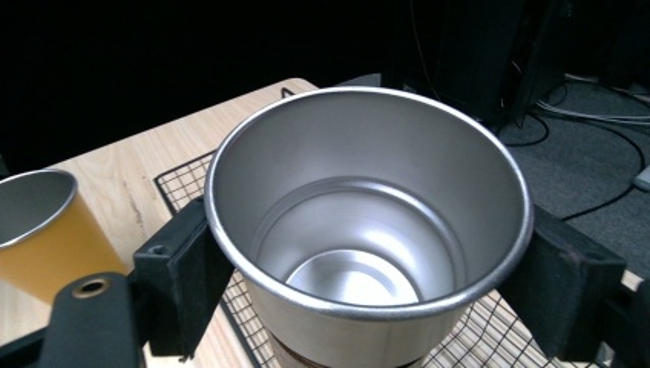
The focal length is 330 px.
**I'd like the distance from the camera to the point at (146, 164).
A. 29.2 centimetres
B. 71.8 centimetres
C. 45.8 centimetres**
C

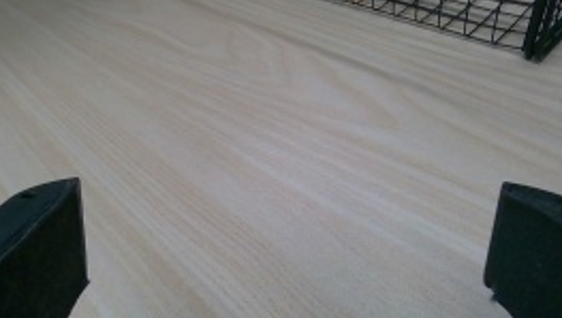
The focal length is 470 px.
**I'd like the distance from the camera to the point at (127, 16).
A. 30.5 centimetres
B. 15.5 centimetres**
A

